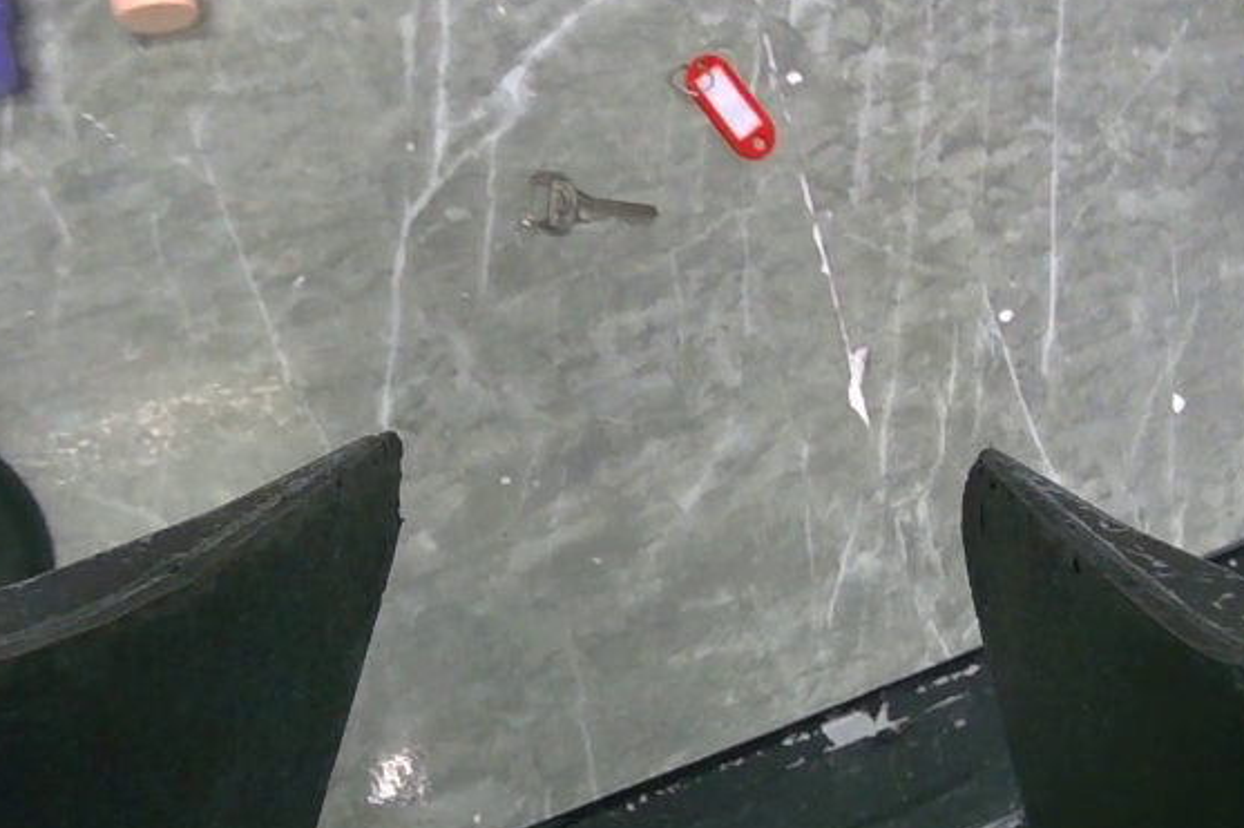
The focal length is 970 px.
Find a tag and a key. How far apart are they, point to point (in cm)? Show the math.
Tag: at (718, 88), depth ~ 39.9 cm
Key: at (566, 208), depth ~ 37.0 cm
Gap in the image plane ~ 7.9 cm
Depth gap = 39.9 - 37.0 = 2.9 cm
Straight-line distance = sqrt(gap in the image plane**2 + depth gap**2) = sqrt(7.9**2 + 2.9**2) = 8.4 cm
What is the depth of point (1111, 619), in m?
0.093
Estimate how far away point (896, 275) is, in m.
0.420
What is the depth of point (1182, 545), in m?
0.457
